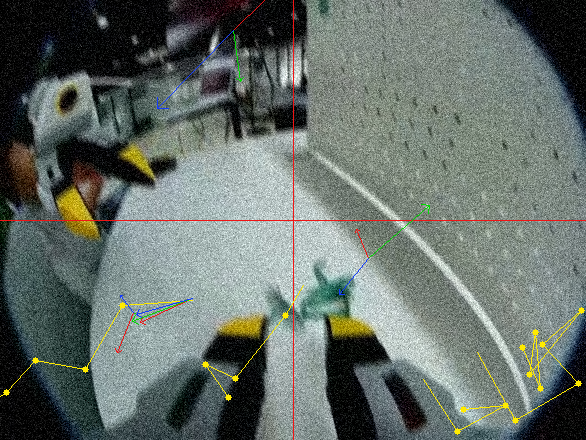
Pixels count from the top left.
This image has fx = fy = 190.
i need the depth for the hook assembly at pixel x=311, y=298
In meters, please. 0.15 m
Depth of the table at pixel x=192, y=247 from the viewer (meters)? 0.20 m
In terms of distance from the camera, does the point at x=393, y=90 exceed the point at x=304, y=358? Yes
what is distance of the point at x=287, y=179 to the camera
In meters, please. 0.31 m
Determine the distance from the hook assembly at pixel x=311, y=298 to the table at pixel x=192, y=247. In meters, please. 0.15 m
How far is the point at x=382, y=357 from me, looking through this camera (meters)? 0.06 m
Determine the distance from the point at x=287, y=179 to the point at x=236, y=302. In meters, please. 0.21 m
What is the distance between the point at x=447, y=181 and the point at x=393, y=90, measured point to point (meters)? 0.12 m
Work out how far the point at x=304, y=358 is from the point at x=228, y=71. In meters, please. 0.78 m
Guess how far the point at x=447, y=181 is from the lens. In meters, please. 0.14 m
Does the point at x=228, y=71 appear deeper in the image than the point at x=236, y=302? Yes
